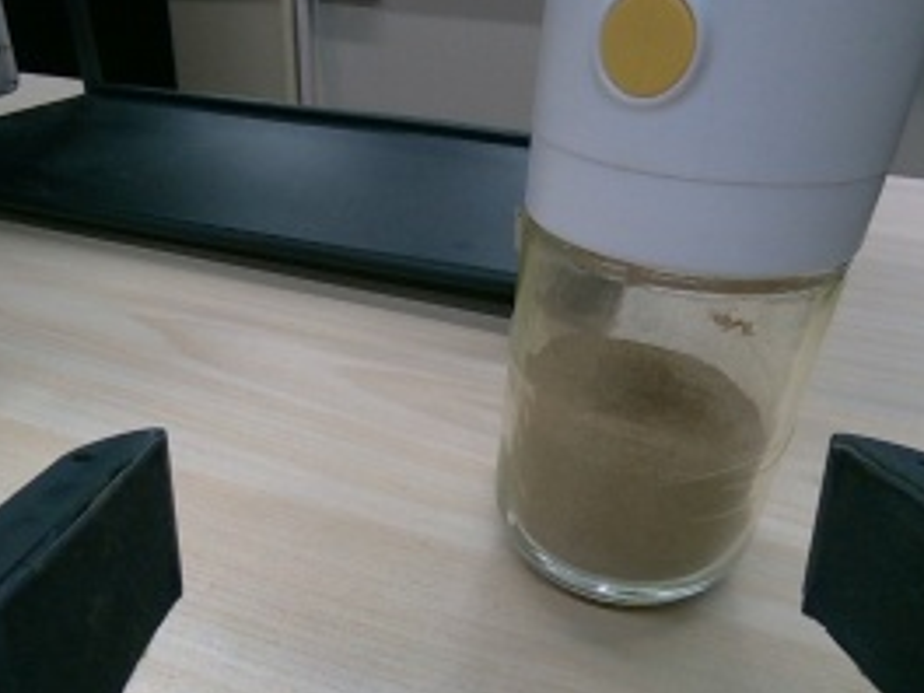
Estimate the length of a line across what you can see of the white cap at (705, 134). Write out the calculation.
True size ≈ 5.5 cm
Edges: (533, 134), (897, 134)
Size in the image = 897 - 533 = 364 px
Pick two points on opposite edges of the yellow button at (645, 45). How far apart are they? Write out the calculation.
True size ≈ 1.3 cm
Edges: (600, 45), (694, 45)
Size in the image = 694 - 600 = 94 px
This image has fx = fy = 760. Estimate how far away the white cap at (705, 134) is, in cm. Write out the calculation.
Depth = focal length × true size / size in the image = 760 × 5.5 / 364 = 11.5 cm
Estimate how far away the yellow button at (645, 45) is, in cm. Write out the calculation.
Depth = focal length × true size / size in the image = 760 × 1.3 / 94 = 10.5 cm
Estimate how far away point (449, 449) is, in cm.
21.8
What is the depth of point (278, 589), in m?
0.172
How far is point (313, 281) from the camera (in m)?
0.309
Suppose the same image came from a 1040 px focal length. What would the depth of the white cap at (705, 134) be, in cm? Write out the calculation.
Depth = focal length × true size / size in the image = 1040 × 5.5 / 364 = 15.7 cm
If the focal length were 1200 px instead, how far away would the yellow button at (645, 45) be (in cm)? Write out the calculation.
Depth = focal length × true size / size in the image = 1200 × 1.3 / 94 = 16.6 cm
